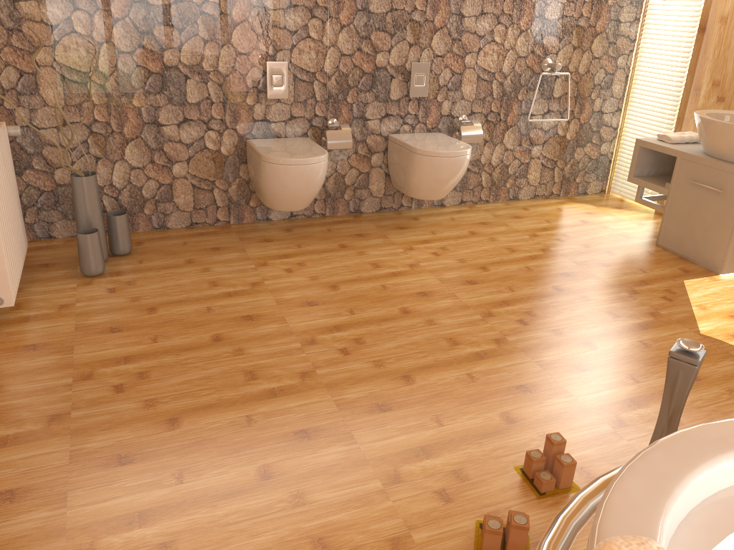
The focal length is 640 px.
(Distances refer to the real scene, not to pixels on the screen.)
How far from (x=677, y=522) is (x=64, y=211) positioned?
10.9 feet

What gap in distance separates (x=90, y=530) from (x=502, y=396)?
4.49 feet

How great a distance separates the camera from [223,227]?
3749 mm

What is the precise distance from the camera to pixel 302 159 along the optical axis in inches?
128

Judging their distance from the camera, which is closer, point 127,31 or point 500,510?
point 500,510

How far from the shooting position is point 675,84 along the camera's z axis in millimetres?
4126

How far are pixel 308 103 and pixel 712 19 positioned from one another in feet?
8.14

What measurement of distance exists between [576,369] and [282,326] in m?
1.20

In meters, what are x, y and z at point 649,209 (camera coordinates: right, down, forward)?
(1.98, -0.46, 4.46)

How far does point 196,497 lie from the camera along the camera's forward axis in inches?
69.0

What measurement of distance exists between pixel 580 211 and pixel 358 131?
165 centimetres

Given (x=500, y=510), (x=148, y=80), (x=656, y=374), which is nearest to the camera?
(x=500, y=510)

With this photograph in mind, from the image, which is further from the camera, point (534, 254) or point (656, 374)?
point (534, 254)

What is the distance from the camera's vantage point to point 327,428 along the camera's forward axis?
206 centimetres

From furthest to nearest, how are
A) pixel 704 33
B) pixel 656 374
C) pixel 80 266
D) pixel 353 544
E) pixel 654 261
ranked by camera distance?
pixel 704 33 > pixel 654 261 > pixel 80 266 > pixel 656 374 > pixel 353 544

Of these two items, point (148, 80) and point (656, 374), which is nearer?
point (656, 374)

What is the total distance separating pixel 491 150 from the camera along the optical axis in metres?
4.24

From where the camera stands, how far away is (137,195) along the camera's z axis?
3.51 m

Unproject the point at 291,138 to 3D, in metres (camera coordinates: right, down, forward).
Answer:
(-0.44, -0.79, 3.68)

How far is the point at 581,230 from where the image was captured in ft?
13.1

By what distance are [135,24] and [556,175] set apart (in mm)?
2896

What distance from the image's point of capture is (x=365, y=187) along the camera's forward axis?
4010 millimetres

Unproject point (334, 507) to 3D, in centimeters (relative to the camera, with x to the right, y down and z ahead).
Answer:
(-9, 64, 174)
